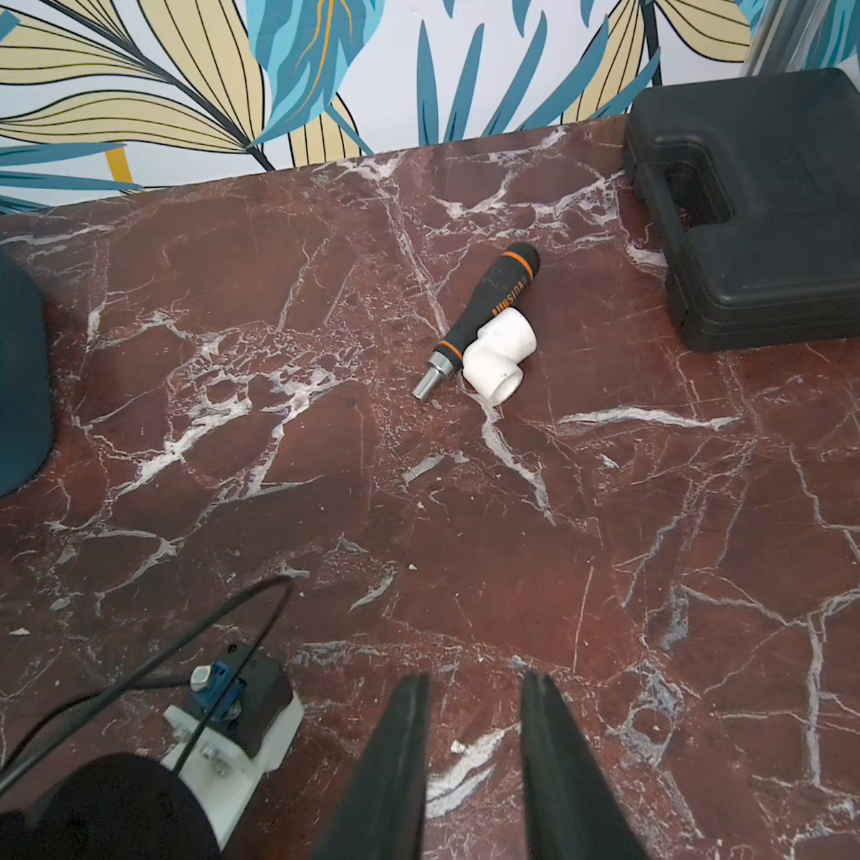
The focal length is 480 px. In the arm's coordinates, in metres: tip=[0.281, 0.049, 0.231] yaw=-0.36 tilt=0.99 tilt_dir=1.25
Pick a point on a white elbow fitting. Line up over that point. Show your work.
White elbow fitting: at (499, 356)
Where the gripper would land: (496, 716)
Error right in the picture ≈ 0.009 m
Error up in the picture ≈ 0.215 m
Picture right, in the arm's axes = (cos(yaw), sin(yaw)) = (cos(-0.36), sin(-0.36)) = (0.936, -0.352)
Picture up, in the arm's axes = (-sin(yaw), cos(yaw)) = (0.352, 0.936)
Move = error right × picture right + error up × picture up = 0.009 × (0.936, -0.352) + 0.215 × (0.352, 0.936) = (0.084, 0.198) m
New position = tip + move = (0.281, 0.049) + (0.084, 0.198) = (0.365, 0.247) m
Distance to move = √(0.084² + 0.198²) = 0.215 m
Lined up to begin with (within 0.02 m)? 0.215 ≥ 0.02, so no
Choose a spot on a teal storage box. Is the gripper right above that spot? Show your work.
Teal storage box: at (19, 372)
Where the gripper would land: (496, 716)
Error right in the picture ≈ -0.350 m
Error up in the picture ≈ 0.207 m
Picture right, in the arm's axes = (cos(yaw), sin(yaw)) = (cos(-0.36), sin(-0.36)) = (0.936, -0.352)
Picture up, in the arm's axes = (-sin(yaw), cos(yaw)) = (0.352, 0.936)
Move = error right × picture right + error up × picture up = -0.350 × (0.936, -0.352) + 0.207 × (0.352, 0.936) = (-0.255, 0.317) m
New position = tip + move = (0.281, 0.049) + (-0.255, 0.317) = (0.026, 0.366) m
Distance to move = √((-0.255)² + 0.317²) = 0.407 m
Lined up (within 0.02 m)? 0.407 ≥ 0.02, so no
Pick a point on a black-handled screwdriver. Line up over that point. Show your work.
Black-handled screwdriver: at (484, 313)
Where the gripper would land: (496, 716)
Error right in the picture ≈ -0.002 m
Error up in the picture ≈ 0.258 m
Picture right, in the arm's axes = (cos(yaw), sin(yaw)) = (cos(-0.36), sin(-0.36)) = (0.936, -0.352)
Picture up, in the arm's axes = (-sin(yaw), cos(yaw)) = (0.352, 0.936)
Move = error right × picture right + error up × picture up = -0.002 × (0.936, -0.352) + 0.258 × (0.352, 0.936) = (0.089, 0.242) m
New position = tip + move = (0.281, 0.049) + (0.089, 0.242) = (0.370, 0.291) m
Distance to move = √(0.089² + 0.242²) = 0.258 m
Lined up to begin with (within 0.02 m)? 0.258 ≥ 0.02, so no
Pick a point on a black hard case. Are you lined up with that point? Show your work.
Black hard case: at (792, 217)
Where the gripper would land: (496, 716)
Error right in the picture ≈ 0.223 m
Error up in the picture ≈ 0.293 m
Picture right, in the arm's axes = (cos(yaw), sin(yaw)) = (cos(-0.36), sin(-0.36)) = (0.936, -0.352)
Picture up, in the arm's axes = (-sin(yaw), cos(yaw)) = (0.352, 0.936)
Move = error right × picture right + error up × picture up = 0.223 × (0.936, -0.352) + 0.293 × (0.352, 0.936) = (0.312, 0.196) m
New position = tip + move = (0.281, 0.049) + (0.312, 0.196) = (0.593, 0.245) m
Distance to move = √(0.312² + 0.196²) = 0.368 m
Lined up (within 0.02 m)? 0.368 ≥ 0.02, so no
